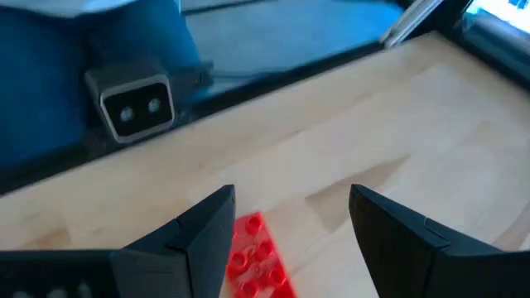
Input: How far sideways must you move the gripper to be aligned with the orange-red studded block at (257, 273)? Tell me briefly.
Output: Taken left-right from the claw, the orange-red studded block at (257, 273) is located 17 mm left.
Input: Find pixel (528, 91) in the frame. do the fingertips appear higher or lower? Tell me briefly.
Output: In the frame, the fingertips appear lower than pixel (528, 91).
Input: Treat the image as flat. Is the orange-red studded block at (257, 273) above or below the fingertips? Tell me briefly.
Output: In the image, the orange-red studded block at (257, 273) is below the fingertips.
